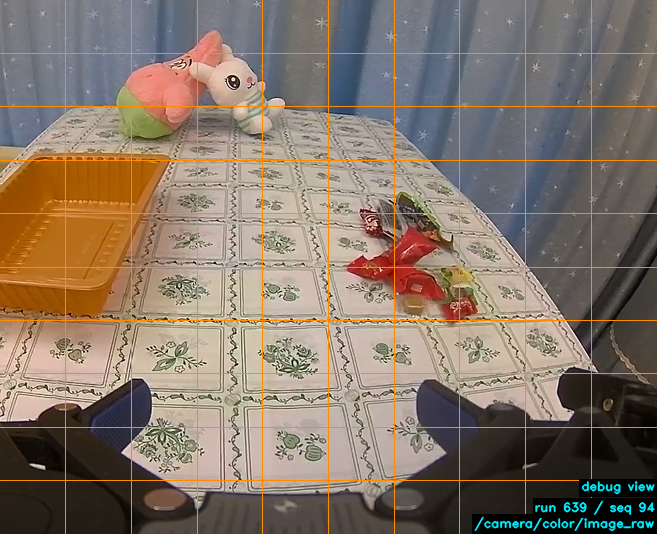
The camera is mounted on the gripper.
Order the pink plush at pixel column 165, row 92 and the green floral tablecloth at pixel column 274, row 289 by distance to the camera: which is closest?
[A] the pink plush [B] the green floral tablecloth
B
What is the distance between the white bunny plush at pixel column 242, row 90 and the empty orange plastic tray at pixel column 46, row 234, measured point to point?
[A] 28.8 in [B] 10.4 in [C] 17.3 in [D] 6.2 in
C
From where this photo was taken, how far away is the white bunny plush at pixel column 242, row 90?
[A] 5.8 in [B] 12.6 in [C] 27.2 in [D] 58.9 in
C
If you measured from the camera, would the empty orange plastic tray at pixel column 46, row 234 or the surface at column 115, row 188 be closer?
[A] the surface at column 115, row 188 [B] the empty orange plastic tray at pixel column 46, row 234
B
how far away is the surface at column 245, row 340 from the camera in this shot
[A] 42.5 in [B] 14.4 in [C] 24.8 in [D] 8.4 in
B
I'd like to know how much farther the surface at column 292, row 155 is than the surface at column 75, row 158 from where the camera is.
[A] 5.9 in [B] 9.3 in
B
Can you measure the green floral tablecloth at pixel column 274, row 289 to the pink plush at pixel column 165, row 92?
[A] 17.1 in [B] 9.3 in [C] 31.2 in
A
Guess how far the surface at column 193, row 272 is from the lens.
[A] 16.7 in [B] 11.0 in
A
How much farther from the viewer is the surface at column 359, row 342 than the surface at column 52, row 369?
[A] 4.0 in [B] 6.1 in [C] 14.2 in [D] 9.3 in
A
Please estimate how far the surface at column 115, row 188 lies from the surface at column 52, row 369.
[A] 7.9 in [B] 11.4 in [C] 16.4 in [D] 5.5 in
B
